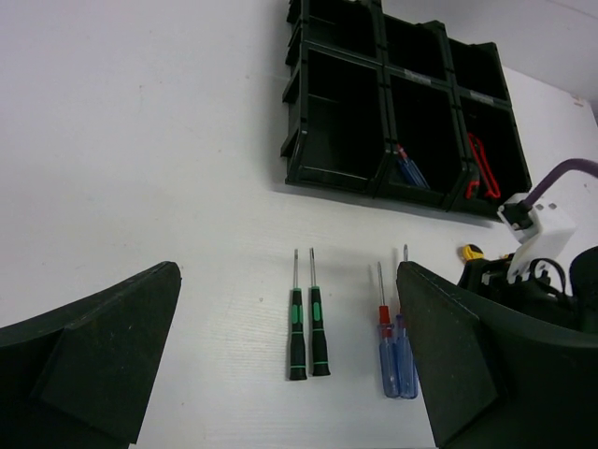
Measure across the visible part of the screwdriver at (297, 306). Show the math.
True span ~ 14.4 cm
Edge pixels: (297, 250), (297, 380)
Span in pixels = 380 - 250 = 130 px
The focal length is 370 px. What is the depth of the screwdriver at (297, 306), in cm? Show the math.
Depth = focal length * true span / span in pixels = 370 * 14.4 / 130 = 41.0 cm
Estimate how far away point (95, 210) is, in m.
0.37
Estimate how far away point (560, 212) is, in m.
0.30
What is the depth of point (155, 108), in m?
0.43
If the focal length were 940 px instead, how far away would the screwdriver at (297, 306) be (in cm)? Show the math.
Depth = focal length * true span / span in pixels = 940 * 14.4 / 130 = 104.1 cm
